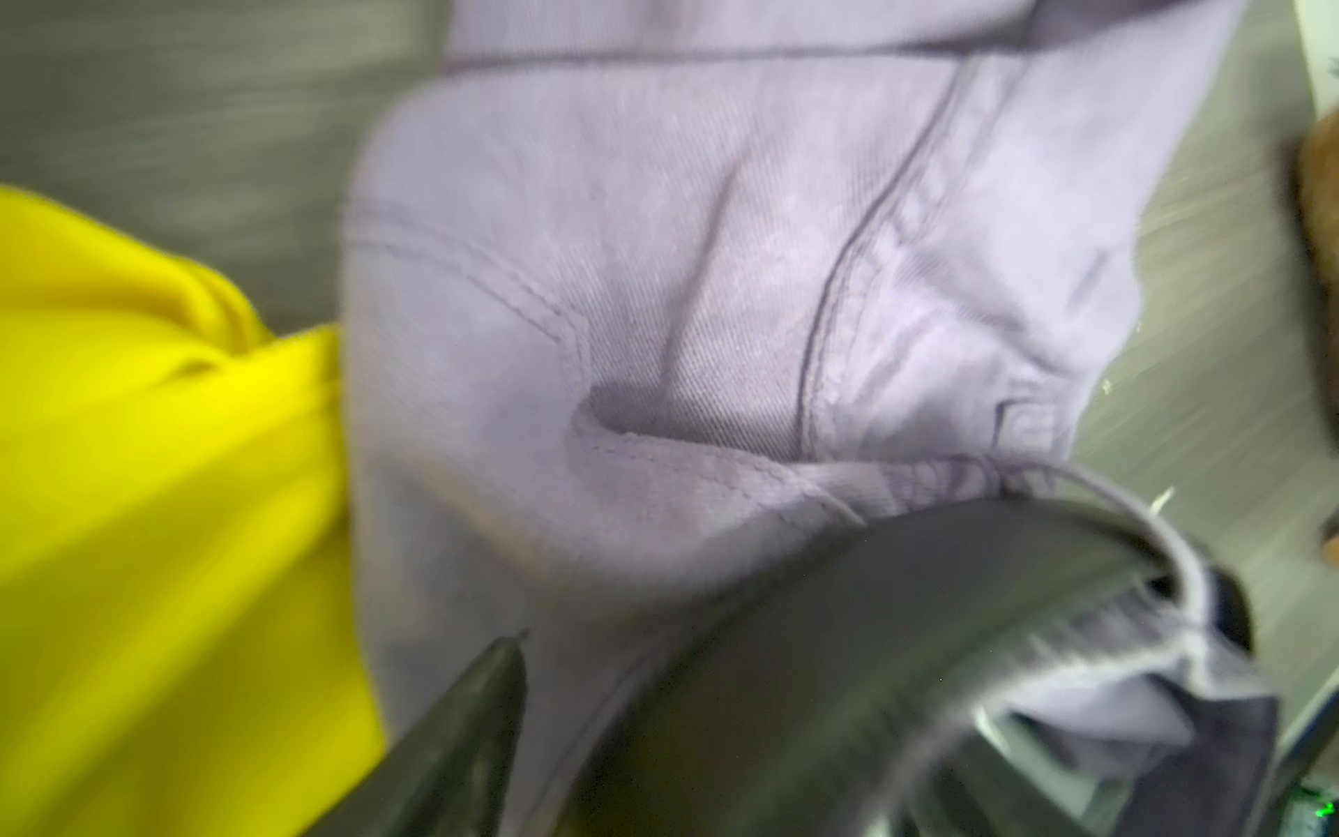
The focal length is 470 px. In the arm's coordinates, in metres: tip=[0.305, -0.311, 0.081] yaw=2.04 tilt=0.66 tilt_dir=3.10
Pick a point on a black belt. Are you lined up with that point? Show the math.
Black belt: at (869, 637)
Where the gripper would land if it went straight down: (614, 583)
Error right in the image ≈ 0.018 m
Error up in the image ≈ 0.014 m (measured parallel to the ground, though from here the point appears below the landing spot)
Image right, in the arm's axes = (cos(yaw), sin(yaw)) = (cos(2.04), sin(2.04)) = (-0.452, 0.892)
Image up, in the arm's axes = (-sin(yaw), cos(yaw)) = (-0.892, -0.452)
Move = error right × image right + error up × image up = 0.018 × (-0.452, 0.892) + 0.014 × (-0.892, -0.452) = (-0.021, 0.010) m
New position = tip + move = (0.305, -0.311) + (-0.021, 0.010) = (0.284, -0.301) m
Distance to move = √((-0.021)² + 0.010²) = 0.023 m
Lined up (within 0.02 m)? 0.023 ≥ 0.02, so no
